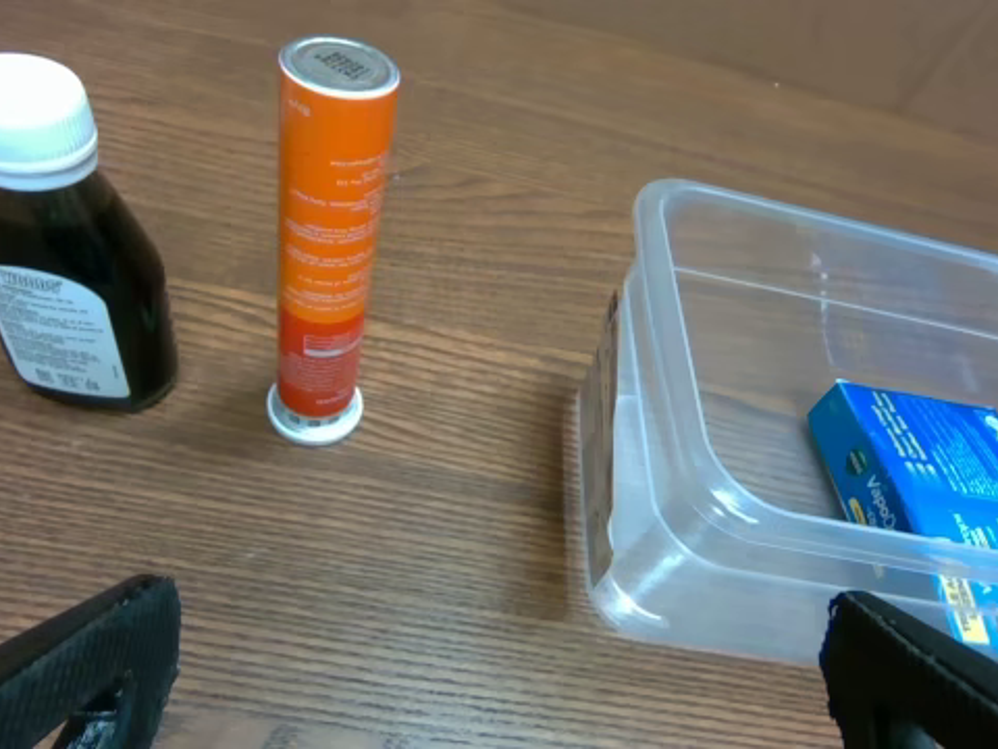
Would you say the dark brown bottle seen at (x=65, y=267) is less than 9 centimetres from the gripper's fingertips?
No
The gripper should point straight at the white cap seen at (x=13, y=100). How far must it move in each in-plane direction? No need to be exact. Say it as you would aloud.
Eleven centimetres to the left, then six centimetres up
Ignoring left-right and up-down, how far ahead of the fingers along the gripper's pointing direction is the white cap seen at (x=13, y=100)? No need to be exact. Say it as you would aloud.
Ten centimetres
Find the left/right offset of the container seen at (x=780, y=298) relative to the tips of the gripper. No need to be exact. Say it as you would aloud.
Eleven centimetres to the right
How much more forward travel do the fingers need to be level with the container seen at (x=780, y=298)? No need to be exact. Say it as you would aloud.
Seventeen centimetres
